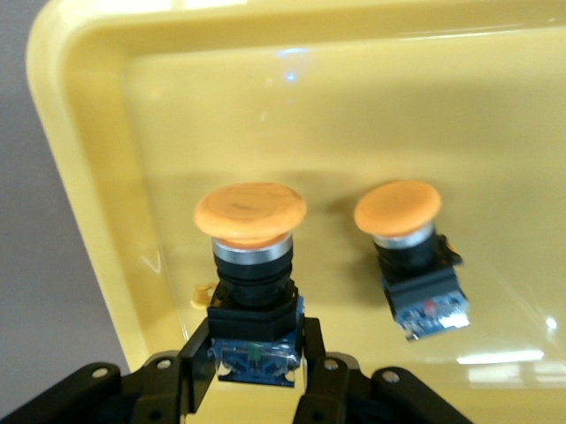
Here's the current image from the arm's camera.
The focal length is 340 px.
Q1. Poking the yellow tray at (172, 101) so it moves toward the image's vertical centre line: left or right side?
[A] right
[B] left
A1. [B]

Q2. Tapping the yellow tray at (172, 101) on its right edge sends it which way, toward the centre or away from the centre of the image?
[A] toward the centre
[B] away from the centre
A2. [B]

